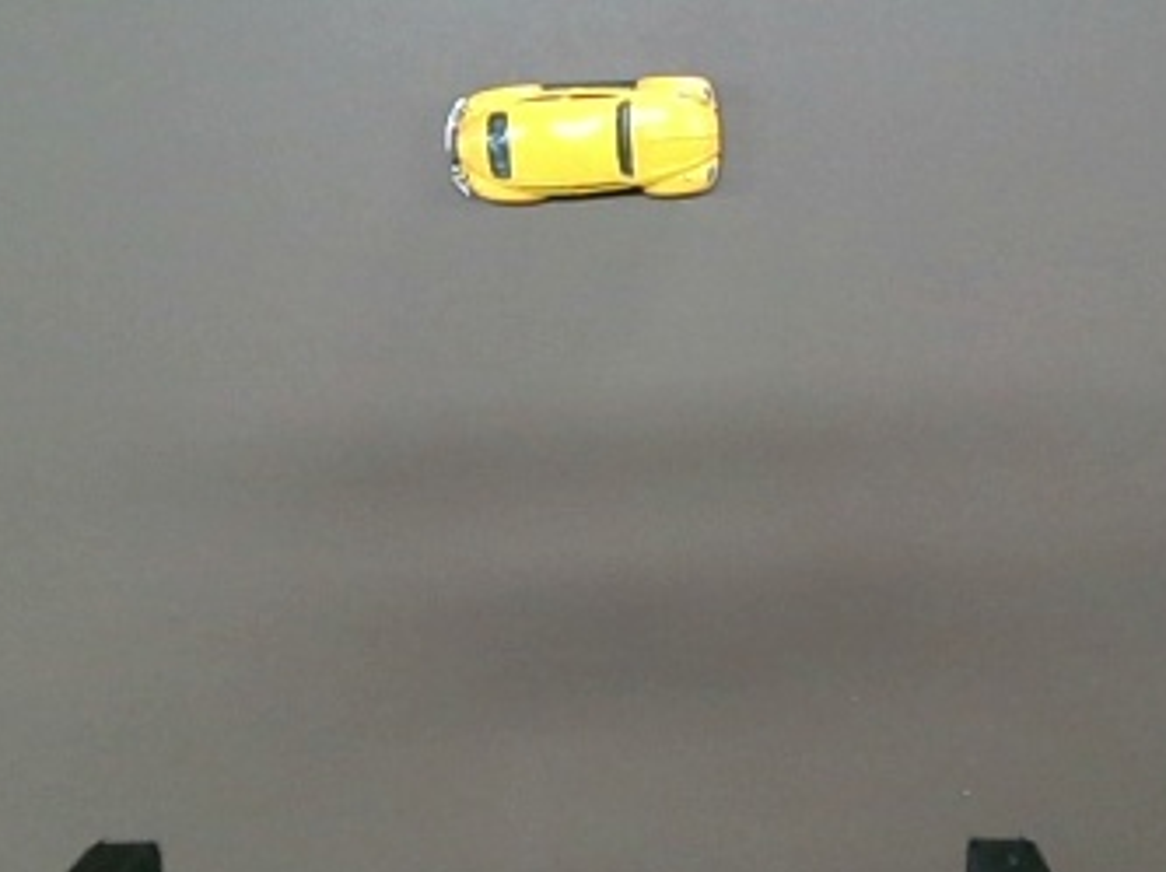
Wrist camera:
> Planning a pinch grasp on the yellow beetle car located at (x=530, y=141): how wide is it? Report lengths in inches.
It measures about 1.7 inches.
